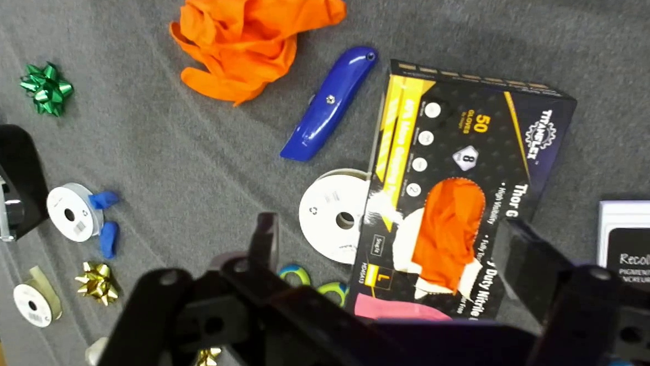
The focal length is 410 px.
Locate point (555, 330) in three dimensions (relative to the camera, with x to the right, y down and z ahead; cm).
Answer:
(4.8, 3.1, 8.5)

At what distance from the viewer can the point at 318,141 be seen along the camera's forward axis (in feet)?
1.335

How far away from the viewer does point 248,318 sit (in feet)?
0.367

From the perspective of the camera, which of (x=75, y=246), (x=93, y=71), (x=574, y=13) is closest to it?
(x=574, y=13)

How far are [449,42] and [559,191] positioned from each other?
16.0 centimetres

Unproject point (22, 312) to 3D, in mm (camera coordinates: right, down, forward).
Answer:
(-524, 225, 690)

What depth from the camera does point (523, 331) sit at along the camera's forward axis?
9.6cm

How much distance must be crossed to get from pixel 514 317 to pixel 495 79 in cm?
24.3

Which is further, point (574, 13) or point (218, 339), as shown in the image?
point (574, 13)

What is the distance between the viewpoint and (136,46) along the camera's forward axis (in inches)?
18.24

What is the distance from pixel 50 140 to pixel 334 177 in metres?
0.434

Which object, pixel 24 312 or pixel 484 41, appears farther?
pixel 24 312

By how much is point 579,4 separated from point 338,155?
0.232 m

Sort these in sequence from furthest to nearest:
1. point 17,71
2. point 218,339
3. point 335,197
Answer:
point 17,71 > point 335,197 > point 218,339

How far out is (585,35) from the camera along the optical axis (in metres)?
0.315

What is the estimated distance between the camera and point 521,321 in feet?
1.355

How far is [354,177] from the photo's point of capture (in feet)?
1.299

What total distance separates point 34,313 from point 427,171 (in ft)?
2.363

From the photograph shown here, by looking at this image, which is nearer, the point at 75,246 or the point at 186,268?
the point at 186,268

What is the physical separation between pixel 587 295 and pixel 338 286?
1.253 ft

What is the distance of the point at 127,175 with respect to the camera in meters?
0.535

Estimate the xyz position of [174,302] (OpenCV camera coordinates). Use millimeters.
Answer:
(-36, 29, 97)

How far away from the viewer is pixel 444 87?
0.949 feet
